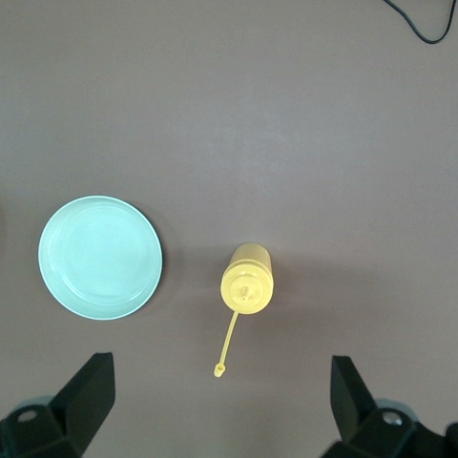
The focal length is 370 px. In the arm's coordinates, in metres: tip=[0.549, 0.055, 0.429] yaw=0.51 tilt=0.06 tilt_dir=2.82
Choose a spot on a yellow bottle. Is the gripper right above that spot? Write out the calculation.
Yellow bottle: at (246, 283)
Spot straight below the gripper: (248, 264)
Gap right in the picture ~ -0.002 m
Gap up in the picture ~ -0.020 m
Picture right, in the arm's axes = (cos(yaw), sin(yaw)) = (cos(0.51), sin(0.51)) = (0.873, 0.488)
Picture up, in the arm's axes = (-sin(yaw), cos(yaw)) = (-0.488, 0.873)
Move = gap right * picture right + gap up * picture up = -0.002 * (0.873, 0.488) + (-0.020) * (-0.488, 0.873) = (0.008, -0.018) m
New position = tip + move = (0.549, 0.055) + (0.008, -0.018) = (0.557, 0.037) m
Distance to move = sqrt(0.008**2 + (-0.018)**2) = 0.01970 m
Lined up (within 0.02 m)? 0.01970 < 0.02, so yes
